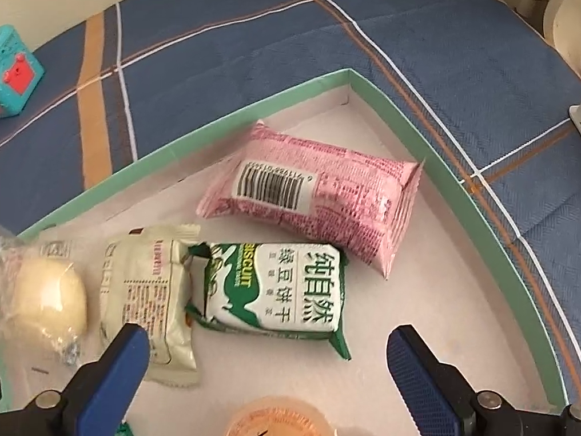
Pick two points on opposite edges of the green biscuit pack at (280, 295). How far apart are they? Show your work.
Actual span ≈ 6.4 cm
Edge pixels: (205, 287), (343, 303)
Apparent span = √((343 - 205)² + (303 - 287)²) = 139 px
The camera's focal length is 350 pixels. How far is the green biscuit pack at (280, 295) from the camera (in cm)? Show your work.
Depth = focal length × actual span / apparent span = 350 × 6.4 / 139 = 16.1 cm
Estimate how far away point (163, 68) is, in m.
0.269
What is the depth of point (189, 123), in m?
0.241
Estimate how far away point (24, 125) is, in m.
0.287
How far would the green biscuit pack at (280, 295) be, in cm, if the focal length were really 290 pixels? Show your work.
Depth = focal length × actual span / apparent span = 290 × 6.4 / 139 = 13.4 cm
